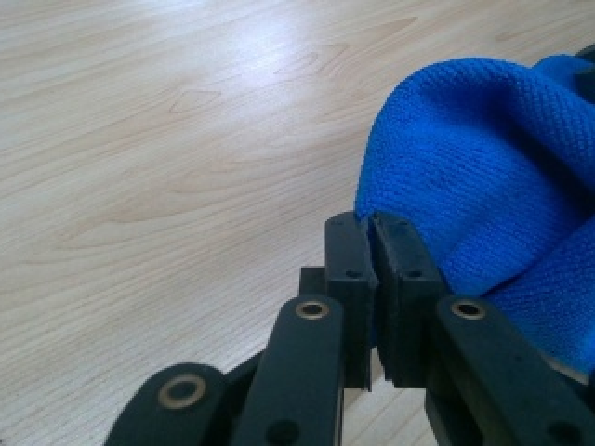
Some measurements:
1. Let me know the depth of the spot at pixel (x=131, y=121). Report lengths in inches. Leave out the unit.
8.7
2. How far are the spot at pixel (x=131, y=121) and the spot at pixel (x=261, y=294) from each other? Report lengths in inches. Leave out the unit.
4.8
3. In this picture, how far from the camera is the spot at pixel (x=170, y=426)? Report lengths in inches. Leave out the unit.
2.0
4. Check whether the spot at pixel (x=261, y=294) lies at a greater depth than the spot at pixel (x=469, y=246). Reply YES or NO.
YES
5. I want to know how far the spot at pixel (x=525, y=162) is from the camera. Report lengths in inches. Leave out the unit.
4.7
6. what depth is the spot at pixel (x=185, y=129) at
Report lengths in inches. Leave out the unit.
8.7
